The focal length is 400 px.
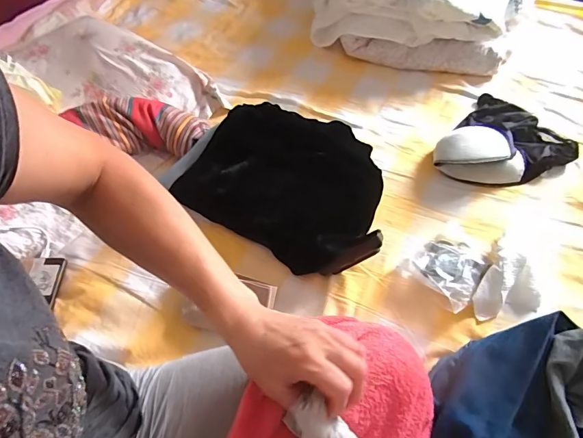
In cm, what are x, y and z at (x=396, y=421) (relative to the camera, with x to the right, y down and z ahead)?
(10.1, 19.4, 38.5)

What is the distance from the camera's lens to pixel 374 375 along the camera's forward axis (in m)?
0.400

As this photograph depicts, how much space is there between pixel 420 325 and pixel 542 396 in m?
0.164

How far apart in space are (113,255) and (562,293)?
2.227ft

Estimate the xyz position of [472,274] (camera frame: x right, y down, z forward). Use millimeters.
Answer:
(261, 79, 581)

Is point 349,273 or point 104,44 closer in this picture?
point 349,273

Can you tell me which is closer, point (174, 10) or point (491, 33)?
point (491, 33)

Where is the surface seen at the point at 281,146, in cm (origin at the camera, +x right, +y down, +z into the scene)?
(-1.6, -11.9, 66.2)

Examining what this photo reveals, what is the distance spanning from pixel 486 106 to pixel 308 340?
0.684 meters

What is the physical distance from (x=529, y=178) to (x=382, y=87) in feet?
1.205

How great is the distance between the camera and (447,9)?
80.5cm

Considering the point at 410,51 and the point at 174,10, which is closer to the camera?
the point at 410,51

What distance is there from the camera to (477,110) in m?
0.814

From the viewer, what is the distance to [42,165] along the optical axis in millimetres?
298

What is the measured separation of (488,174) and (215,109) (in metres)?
0.545

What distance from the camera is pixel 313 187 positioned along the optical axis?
0.645 meters

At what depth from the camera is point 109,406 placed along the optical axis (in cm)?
37.4

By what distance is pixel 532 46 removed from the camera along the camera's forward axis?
3.074 ft

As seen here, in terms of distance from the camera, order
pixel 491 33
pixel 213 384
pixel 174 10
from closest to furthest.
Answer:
pixel 213 384 < pixel 491 33 < pixel 174 10

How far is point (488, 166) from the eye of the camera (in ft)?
2.289

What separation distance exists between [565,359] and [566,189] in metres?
0.373

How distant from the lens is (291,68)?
100.9cm

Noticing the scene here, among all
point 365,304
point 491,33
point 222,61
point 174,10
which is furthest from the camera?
point 174,10
